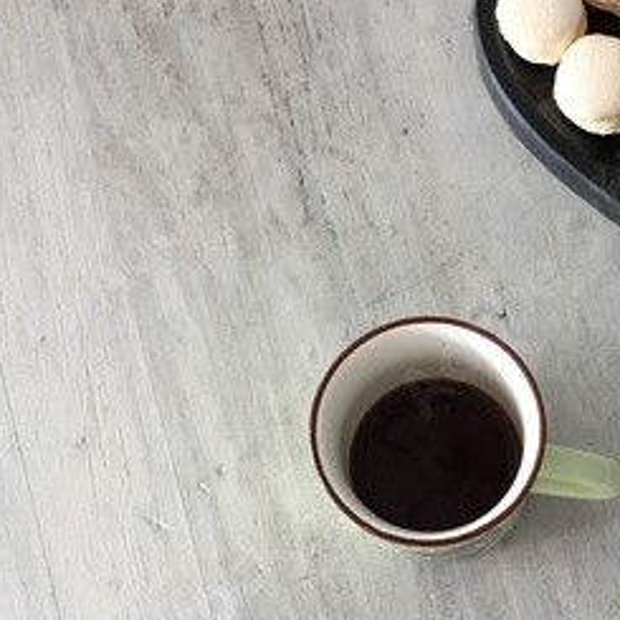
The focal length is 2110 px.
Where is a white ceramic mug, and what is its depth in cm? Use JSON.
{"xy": [456, 365], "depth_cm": 82.7}
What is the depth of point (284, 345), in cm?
88.6
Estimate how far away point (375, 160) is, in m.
0.90
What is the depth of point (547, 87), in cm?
88.1
